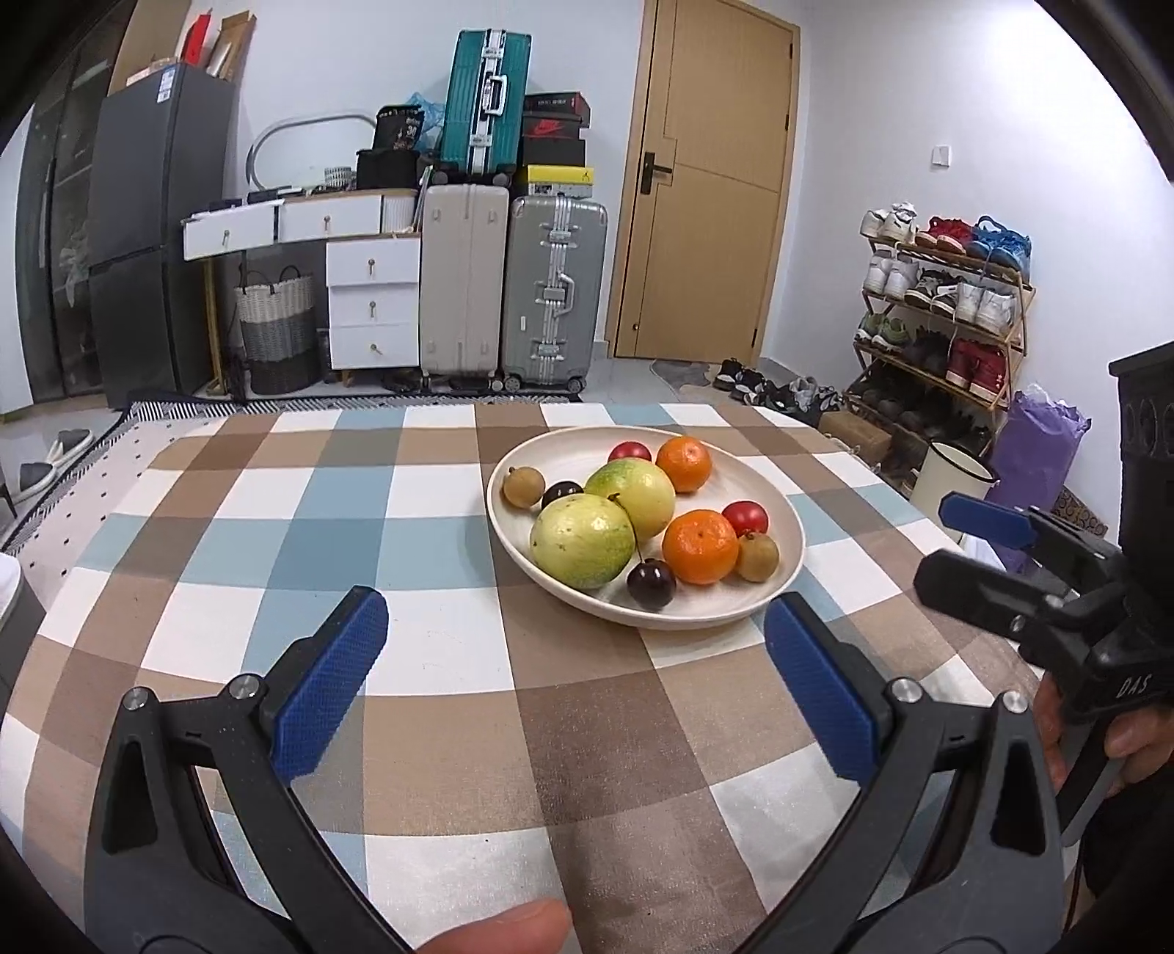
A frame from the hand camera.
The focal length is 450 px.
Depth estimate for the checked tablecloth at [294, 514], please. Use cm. 25.3cm
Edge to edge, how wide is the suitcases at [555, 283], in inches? 13.9in
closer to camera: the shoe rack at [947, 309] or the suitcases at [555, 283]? The shoe rack
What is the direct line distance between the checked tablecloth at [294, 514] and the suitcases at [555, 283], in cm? 141.3cm
